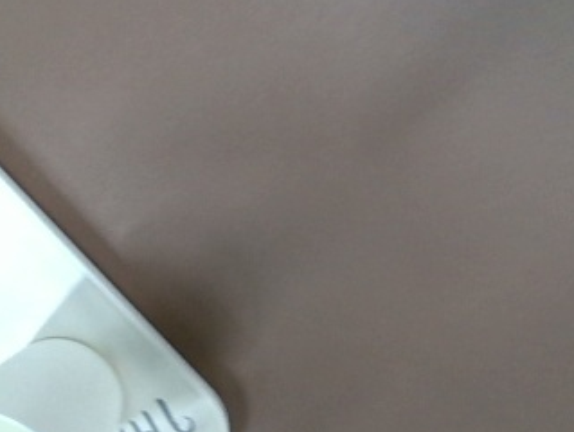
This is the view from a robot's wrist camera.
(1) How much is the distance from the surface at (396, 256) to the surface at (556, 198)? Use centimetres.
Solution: That's roughly 7.0 cm.
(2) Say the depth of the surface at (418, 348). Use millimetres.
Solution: Depth: 315 mm.
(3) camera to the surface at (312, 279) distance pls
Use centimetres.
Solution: Roughly 31.0 cm from the viewpoint.
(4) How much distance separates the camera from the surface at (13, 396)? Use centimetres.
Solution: The surface at (13, 396) sits about 25.8 cm away.
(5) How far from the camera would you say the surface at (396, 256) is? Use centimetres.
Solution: I'd estimate 30.4 cm.
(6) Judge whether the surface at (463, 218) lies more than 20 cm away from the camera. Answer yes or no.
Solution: Yes.
